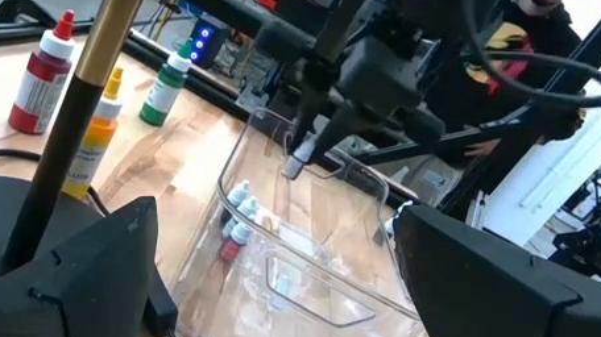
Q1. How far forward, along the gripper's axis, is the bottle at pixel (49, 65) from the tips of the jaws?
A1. Ignoring sideways offset, the bottle at pixel (49, 65) is ahead of the fingertips along the gripper's axis by 296 mm.

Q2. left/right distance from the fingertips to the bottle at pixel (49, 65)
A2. The side offset from the fingertips to the bottle at pixel (49, 65) works out to 189 mm left.

